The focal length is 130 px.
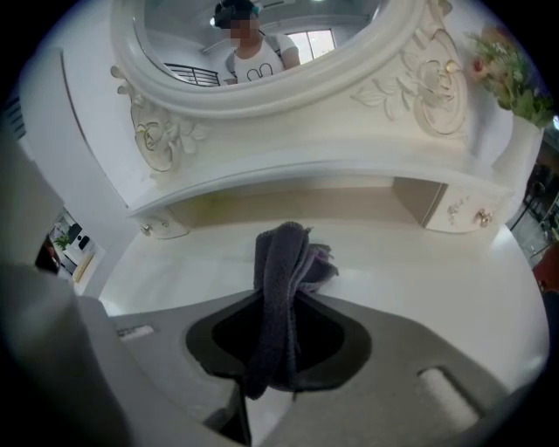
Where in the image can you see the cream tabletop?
(420, 261)

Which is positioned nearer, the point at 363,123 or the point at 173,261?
the point at 363,123

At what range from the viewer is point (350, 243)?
0.146 metres

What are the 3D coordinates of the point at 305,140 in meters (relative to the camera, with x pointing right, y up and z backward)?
(0.038, 0.129, -0.181)

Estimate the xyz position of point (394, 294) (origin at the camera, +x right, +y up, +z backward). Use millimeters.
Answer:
(110, -68, -94)

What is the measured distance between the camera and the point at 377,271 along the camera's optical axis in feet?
0.377

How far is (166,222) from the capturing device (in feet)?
0.649

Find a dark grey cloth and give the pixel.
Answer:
[284, 254]

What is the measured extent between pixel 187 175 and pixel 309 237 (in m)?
0.294

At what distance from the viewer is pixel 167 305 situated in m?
0.130

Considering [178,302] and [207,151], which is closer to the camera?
[178,302]

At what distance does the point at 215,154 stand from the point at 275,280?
9.54 inches

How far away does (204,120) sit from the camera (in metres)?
0.168

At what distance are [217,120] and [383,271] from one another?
305 millimetres

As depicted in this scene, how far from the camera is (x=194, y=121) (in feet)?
0.560

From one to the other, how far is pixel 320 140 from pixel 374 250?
0.170 metres

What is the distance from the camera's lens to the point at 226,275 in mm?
151

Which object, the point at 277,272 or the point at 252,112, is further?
the point at 252,112

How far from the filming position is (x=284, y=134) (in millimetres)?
180
